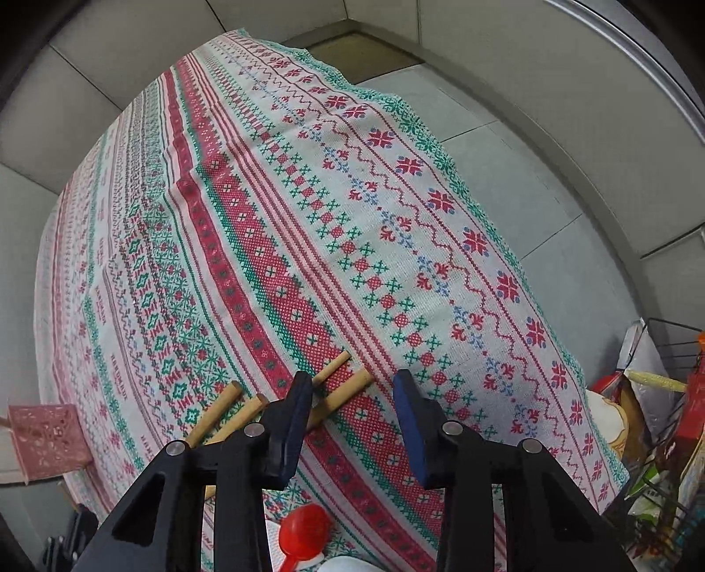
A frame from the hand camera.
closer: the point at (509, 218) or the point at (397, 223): point at (397, 223)
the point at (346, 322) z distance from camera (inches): 5.2
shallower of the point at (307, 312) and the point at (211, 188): point at (307, 312)
